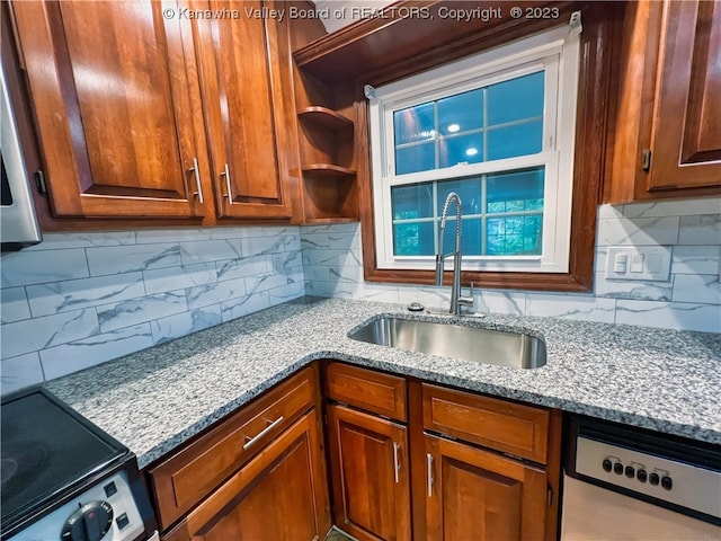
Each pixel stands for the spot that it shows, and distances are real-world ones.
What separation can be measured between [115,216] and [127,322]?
0.51 m

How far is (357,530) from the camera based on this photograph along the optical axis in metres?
1.18

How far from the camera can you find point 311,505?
109 centimetres

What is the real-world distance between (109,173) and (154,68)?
1.14ft

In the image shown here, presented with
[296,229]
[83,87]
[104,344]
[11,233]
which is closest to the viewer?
[11,233]

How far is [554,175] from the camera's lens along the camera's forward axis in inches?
46.7

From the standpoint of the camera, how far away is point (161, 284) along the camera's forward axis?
1.19 metres

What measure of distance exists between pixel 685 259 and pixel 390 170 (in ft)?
3.91

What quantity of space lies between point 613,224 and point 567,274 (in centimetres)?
23

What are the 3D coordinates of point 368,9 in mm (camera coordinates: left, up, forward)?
(-40, 1232, 1399)

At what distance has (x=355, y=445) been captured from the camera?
3.60 ft

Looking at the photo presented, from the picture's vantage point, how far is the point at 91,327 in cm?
100

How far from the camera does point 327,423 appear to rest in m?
1.15

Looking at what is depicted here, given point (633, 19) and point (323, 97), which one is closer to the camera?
point (633, 19)

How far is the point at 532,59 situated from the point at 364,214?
95 centimetres

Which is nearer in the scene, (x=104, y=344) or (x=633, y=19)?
(x=633, y=19)

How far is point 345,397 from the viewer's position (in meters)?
1.08

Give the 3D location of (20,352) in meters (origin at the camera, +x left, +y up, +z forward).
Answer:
(0.99, -0.24, 0.86)

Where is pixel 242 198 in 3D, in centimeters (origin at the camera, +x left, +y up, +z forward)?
(43, 26, 109)

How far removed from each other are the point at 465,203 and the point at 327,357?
3.13ft

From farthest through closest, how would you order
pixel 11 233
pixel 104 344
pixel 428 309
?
1. pixel 428 309
2. pixel 104 344
3. pixel 11 233

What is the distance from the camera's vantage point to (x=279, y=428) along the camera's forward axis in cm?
94
